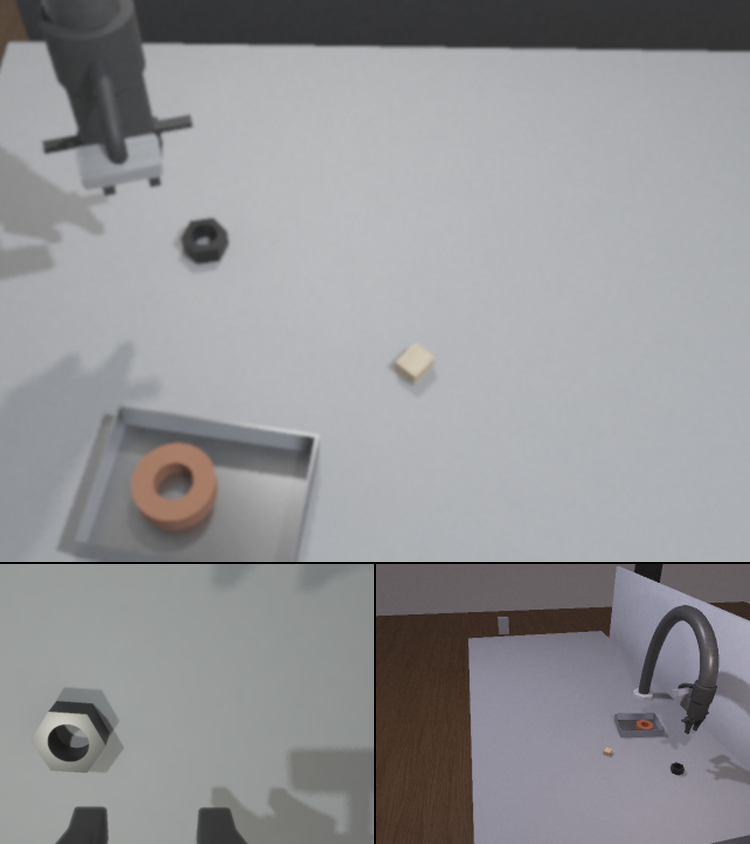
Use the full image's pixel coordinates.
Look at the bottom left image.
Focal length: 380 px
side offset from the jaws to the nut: Left by 0.058 metres.
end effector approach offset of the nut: 0.119 metres.
